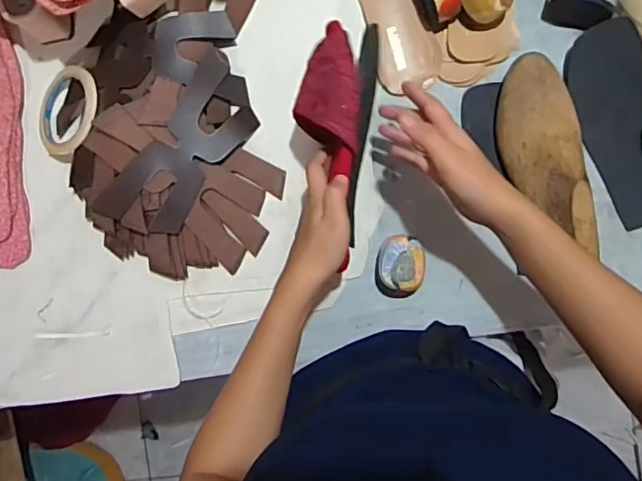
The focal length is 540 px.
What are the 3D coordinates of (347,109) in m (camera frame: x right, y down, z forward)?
(0.023, -0.114, 0.475)

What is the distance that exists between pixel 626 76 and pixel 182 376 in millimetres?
574

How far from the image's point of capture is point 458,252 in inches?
23.49

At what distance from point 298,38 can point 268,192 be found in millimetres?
172

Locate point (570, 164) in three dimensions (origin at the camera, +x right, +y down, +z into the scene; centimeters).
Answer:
(22.9, -7.0, 50.1)

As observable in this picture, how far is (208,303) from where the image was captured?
0.617 meters

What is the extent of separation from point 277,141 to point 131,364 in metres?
0.306

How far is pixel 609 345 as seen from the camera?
42.1cm

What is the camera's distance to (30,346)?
631mm

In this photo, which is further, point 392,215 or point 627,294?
point 392,215

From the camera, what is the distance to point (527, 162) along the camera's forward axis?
546 mm

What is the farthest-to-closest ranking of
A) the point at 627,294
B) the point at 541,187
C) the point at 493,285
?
the point at 493,285 → the point at 541,187 → the point at 627,294

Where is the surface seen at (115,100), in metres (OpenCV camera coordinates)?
(-0.218, -0.149, 0.569)

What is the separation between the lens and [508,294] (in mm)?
585

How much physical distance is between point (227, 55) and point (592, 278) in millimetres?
432

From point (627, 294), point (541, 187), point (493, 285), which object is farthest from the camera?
point (493, 285)

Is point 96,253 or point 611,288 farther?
point 96,253

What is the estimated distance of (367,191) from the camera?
590mm

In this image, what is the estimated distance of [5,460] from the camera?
1.264 meters

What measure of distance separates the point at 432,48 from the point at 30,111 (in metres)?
0.464

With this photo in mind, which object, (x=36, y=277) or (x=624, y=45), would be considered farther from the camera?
(x=36, y=277)

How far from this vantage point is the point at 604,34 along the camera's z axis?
556 millimetres

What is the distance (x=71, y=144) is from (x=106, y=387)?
282 mm
